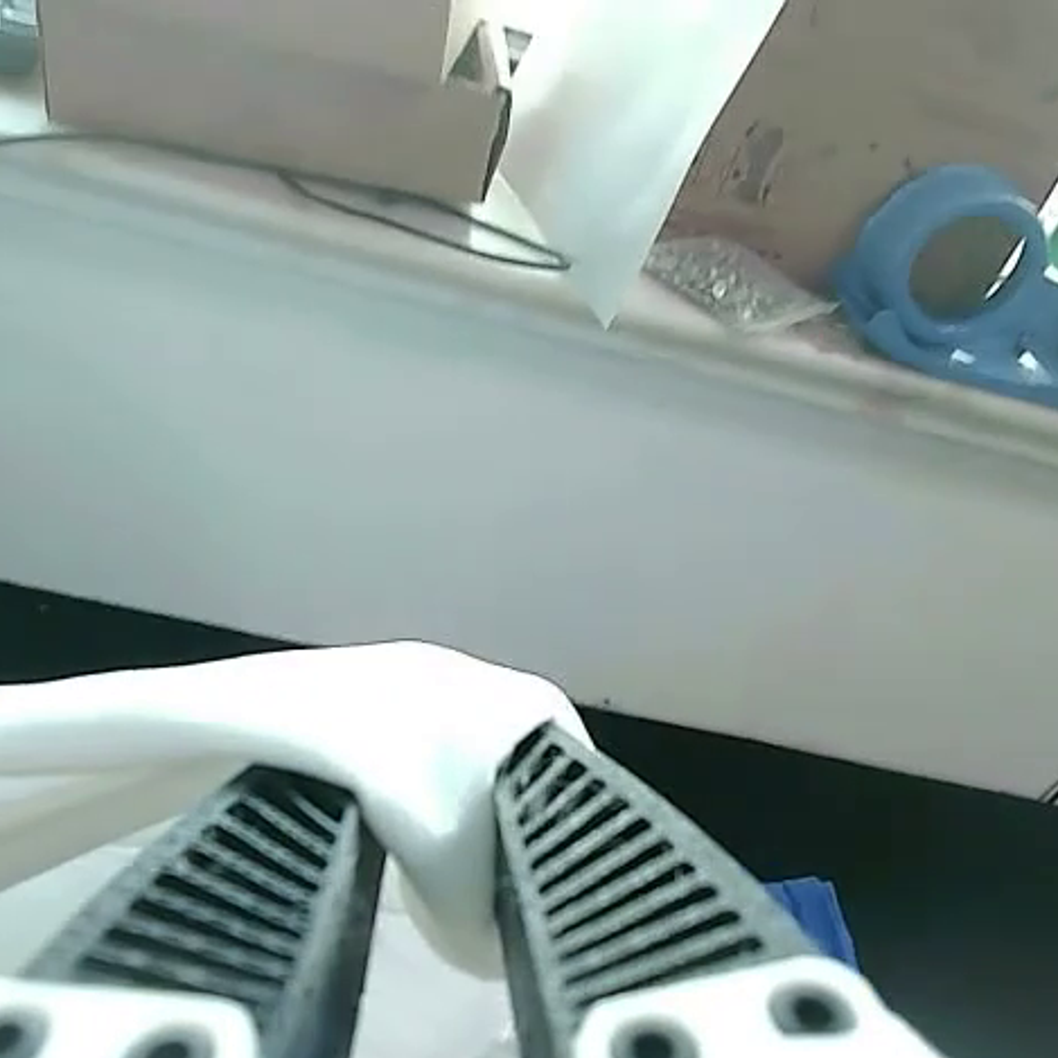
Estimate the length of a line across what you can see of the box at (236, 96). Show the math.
True size: about 19.3 cm
Endpoints: (45, 83), (509, 115)
Apparent size = sqrt((509 - 45)^2 + (115 - 83)^2) = 465 px
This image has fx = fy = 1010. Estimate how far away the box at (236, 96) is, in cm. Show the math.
Depth = focal length * true size / apparent size = 1010 * 19.3 / 465 = 41.9 cm
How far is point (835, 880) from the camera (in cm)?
56.6
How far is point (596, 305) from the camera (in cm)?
43.4
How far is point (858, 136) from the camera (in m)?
0.455
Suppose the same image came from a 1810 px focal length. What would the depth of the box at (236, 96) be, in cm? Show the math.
Depth = focal length * true size / apparent size = 1810 * 19.3 / 465 = 75.1 cm
